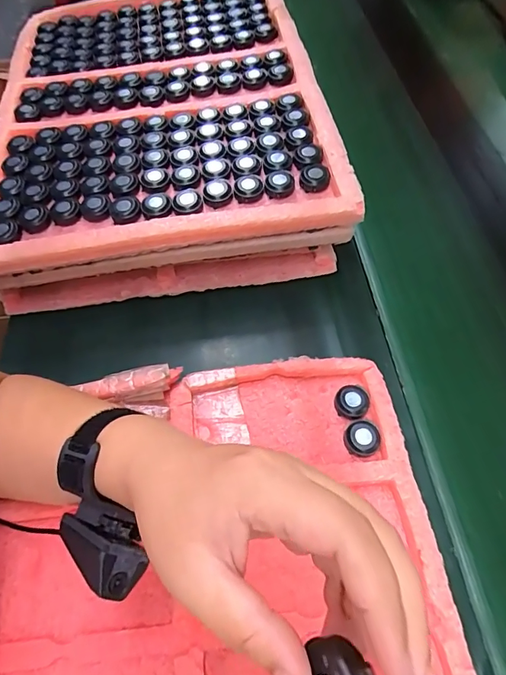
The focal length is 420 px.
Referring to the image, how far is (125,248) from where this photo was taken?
381 mm

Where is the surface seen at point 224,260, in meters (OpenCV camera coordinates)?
(-0.032, -0.087, 0.466)

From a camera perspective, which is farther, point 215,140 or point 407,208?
point 407,208

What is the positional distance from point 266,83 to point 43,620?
58.3 centimetres

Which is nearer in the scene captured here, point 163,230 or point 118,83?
point 163,230

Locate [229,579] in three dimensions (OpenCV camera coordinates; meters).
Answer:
(-0.009, 0.090, 0.158)

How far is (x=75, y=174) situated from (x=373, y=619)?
1.488ft

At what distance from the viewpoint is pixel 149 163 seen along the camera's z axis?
1.410ft

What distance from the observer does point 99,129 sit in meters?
0.468

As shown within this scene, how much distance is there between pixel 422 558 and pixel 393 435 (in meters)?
0.091

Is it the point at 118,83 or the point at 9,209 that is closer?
the point at 9,209

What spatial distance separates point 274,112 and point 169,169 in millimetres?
143

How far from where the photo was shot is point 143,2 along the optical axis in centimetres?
63.3

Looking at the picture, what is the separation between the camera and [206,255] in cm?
41.1

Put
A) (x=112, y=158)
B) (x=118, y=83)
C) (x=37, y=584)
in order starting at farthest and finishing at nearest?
(x=118, y=83) → (x=112, y=158) → (x=37, y=584)

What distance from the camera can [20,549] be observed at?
330 mm

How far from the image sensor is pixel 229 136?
1.466ft

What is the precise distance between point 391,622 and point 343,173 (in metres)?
0.378

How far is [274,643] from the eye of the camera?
0.149m

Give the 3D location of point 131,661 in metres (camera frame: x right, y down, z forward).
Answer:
(-0.087, 0.228, 0.296)

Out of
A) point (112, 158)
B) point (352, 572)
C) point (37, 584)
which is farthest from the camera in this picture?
point (112, 158)

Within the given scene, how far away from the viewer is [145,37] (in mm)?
574

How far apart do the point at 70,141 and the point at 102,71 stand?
5.96 inches
